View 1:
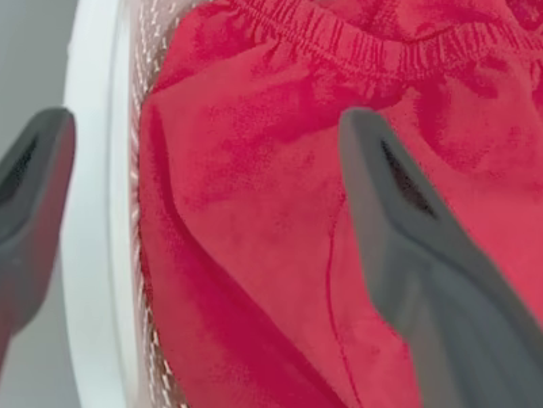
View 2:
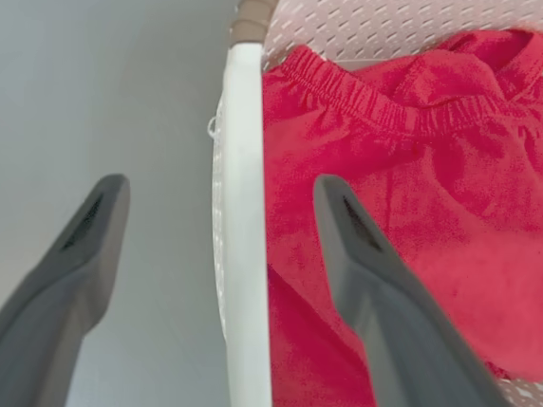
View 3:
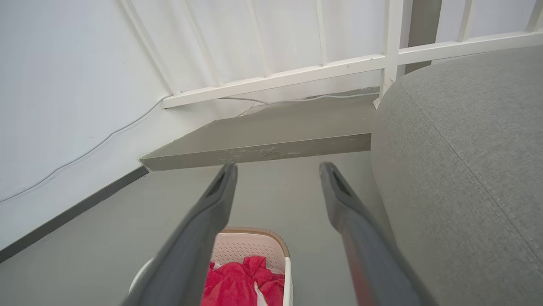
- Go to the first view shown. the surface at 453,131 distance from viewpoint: 219 millimeters.
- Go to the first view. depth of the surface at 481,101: 221 millimeters.
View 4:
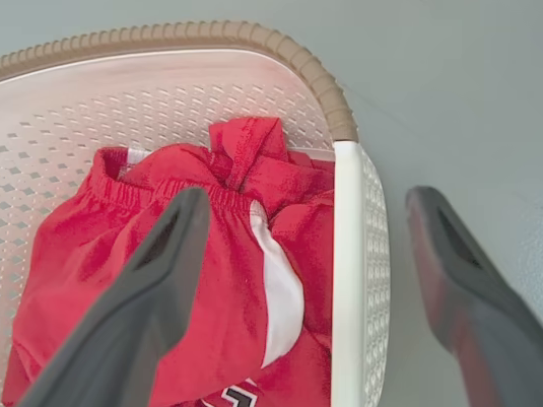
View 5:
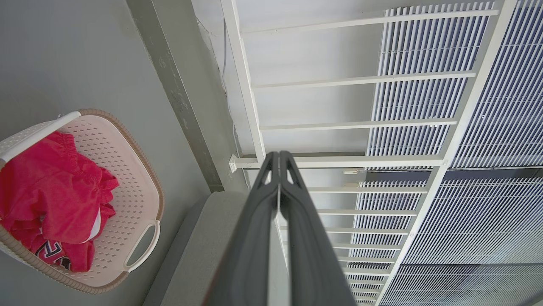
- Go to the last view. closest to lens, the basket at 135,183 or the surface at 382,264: The basket at 135,183.
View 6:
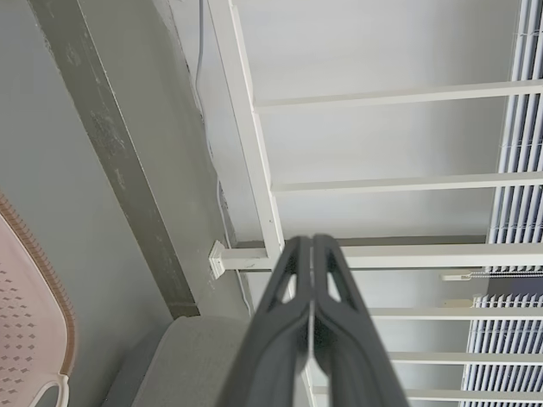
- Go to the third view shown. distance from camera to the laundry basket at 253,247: 437 millimeters.
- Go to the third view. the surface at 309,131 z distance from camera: 738 millimeters.
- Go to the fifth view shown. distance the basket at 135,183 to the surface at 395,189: 1125 millimeters.
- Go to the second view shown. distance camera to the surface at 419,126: 222 millimeters.
